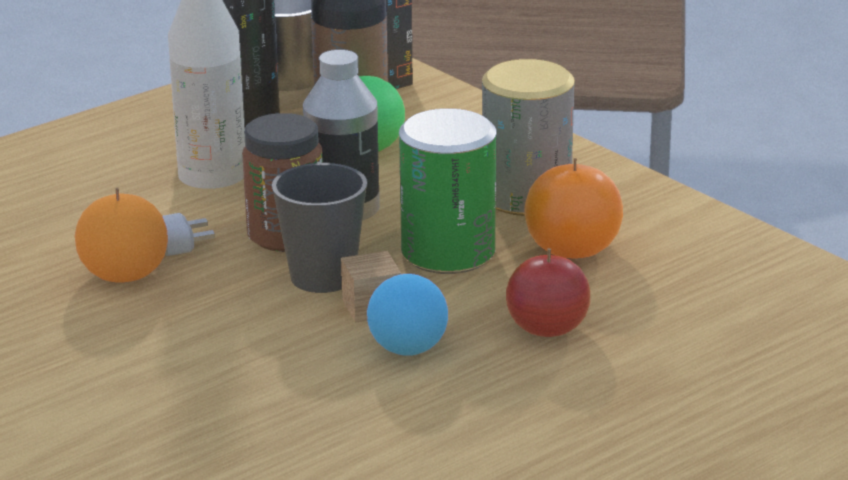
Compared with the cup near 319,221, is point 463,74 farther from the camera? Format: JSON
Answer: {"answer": true}
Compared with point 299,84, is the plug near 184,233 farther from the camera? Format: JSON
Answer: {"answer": false}
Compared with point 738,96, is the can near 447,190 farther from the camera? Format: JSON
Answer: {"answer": false}
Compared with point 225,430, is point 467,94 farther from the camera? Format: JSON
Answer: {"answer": true}
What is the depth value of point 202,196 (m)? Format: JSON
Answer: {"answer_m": 1.70}
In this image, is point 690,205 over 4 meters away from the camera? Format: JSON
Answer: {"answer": false}
